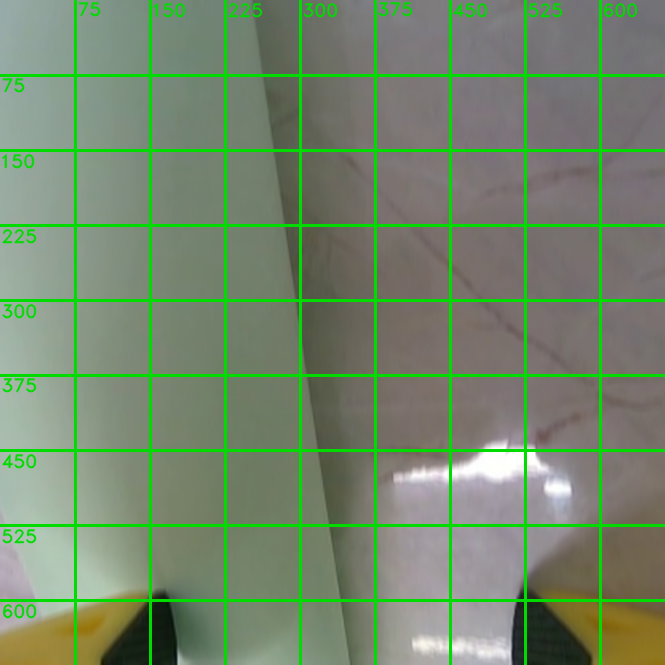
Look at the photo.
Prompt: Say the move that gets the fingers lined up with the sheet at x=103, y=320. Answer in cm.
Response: left 3.8, then up 3.8

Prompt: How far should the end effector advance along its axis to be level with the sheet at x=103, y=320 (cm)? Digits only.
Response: 2.6

